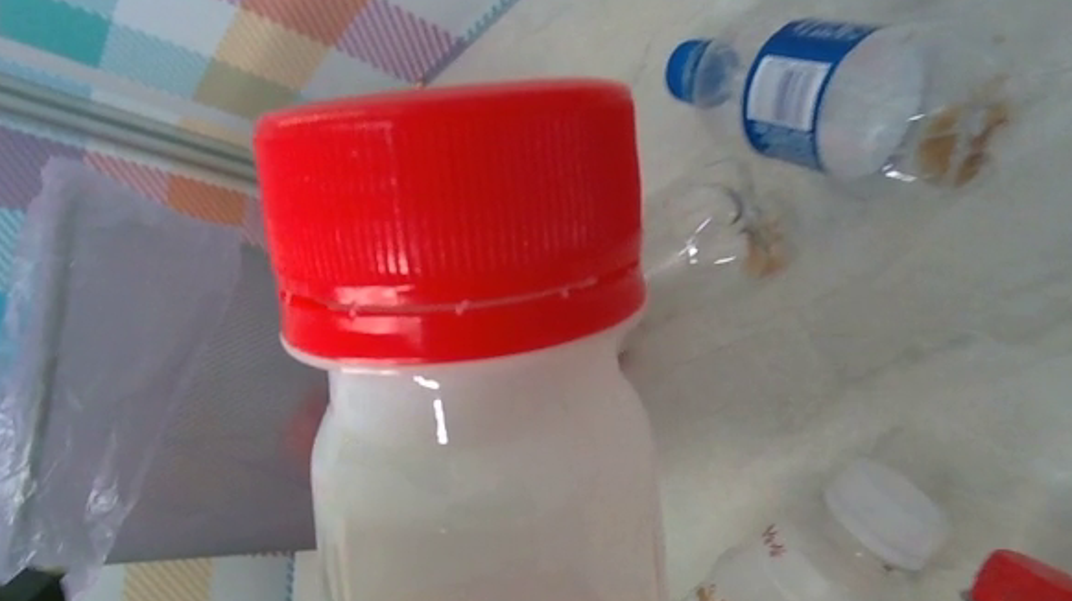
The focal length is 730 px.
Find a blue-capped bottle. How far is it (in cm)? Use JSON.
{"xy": [849, 100], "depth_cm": 26.5}
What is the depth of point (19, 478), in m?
0.357
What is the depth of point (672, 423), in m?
0.386
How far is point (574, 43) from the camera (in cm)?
50.1
